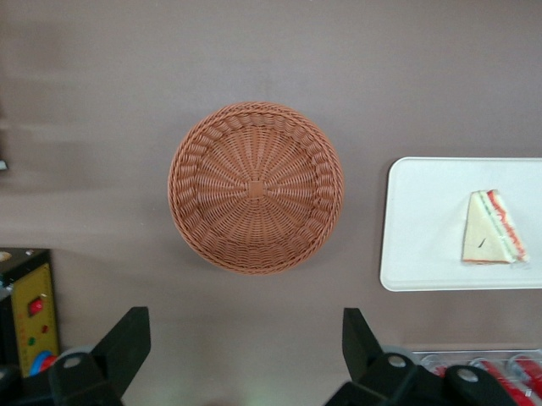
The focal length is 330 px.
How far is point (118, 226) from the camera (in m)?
0.60
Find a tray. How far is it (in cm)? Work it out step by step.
Position in the image: (429, 189)
Edge pixels: (461, 158), (461, 289)
Span in the image = 289 − 158 = 131 px
Physical span ≈ 26.7 cm
Depth = focal length × physical span / span in the image = 330 × 26.7 / 131 = 67.3 cm
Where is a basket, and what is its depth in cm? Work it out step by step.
Position in the image: (257, 185)
Edge pixels: (168, 188), (343, 188)
Span in the image = 343 − 168 = 175 px
Physical span ≈ 29.0 cm
Depth = focal length × physical span / span in the image = 330 × 29.0 / 175 = 54.7 cm
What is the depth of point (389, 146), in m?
0.60
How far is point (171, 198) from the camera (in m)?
0.55
